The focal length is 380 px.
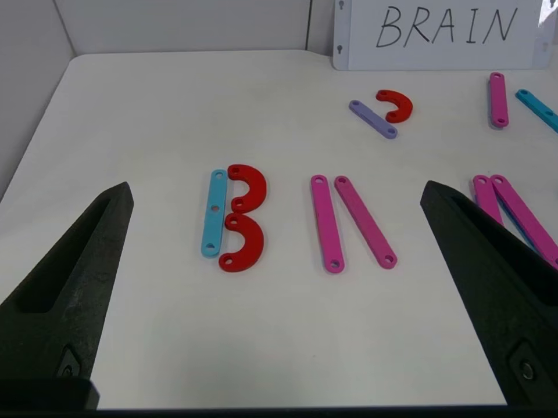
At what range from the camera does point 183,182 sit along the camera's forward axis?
443mm

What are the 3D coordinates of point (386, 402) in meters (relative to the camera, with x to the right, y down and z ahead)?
(0.087, 0.158, 0.313)

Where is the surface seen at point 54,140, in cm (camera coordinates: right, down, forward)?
(-30.4, -9.2, 48.3)

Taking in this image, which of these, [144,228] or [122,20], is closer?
[144,228]

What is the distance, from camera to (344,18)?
558 mm

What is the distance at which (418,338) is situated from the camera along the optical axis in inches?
13.59

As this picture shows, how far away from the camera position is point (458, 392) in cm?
32.0

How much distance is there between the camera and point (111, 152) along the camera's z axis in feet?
1.54

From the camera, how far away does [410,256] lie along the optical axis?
1.291ft

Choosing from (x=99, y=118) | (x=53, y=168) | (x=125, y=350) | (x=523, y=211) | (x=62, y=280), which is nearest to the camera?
(x=62, y=280)

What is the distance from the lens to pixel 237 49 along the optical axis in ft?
2.03

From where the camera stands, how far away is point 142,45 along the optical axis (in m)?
0.61

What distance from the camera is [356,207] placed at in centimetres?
42.1

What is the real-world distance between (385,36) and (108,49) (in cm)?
44.8

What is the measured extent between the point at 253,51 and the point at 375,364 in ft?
1.65

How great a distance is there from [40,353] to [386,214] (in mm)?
394

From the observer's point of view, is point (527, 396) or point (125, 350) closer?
point (527, 396)

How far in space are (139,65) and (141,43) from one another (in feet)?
0.15

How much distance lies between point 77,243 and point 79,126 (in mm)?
489

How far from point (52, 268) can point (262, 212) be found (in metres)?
0.34

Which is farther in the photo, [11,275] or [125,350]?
[11,275]

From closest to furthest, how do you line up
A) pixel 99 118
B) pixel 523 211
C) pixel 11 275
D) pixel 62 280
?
1. pixel 62 280
2. pixel 11 275
3. pixel 523 211
4. pixel 99 118

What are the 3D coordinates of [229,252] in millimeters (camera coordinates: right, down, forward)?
(-52, 46, 389)
